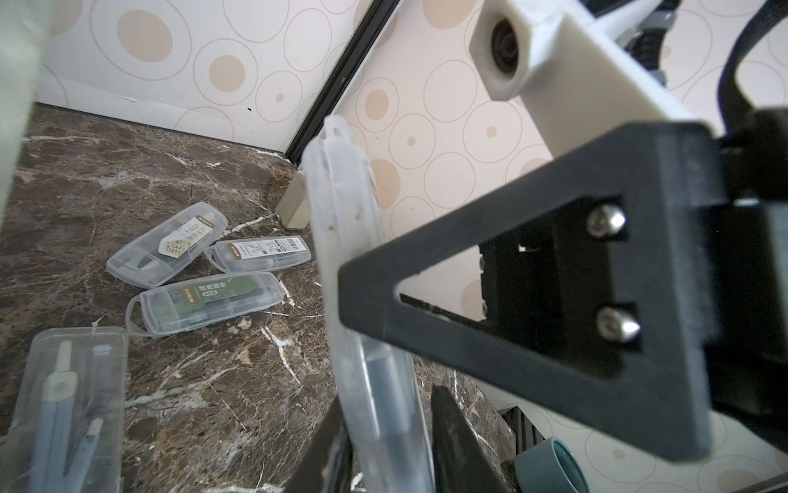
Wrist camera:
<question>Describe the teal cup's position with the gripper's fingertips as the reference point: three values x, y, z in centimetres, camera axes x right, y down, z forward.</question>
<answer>(21.8, 24.2, 28.5)</answer>
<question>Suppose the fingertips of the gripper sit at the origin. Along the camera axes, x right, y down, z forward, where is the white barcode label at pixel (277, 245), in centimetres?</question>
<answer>(-15.3, -5.1, 27.8)</answer>
